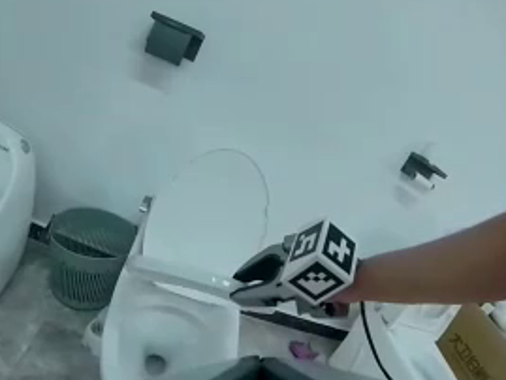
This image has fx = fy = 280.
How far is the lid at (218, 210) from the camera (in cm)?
85.5
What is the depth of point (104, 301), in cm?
106.4
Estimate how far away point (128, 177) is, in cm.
113.2
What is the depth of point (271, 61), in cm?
99.3
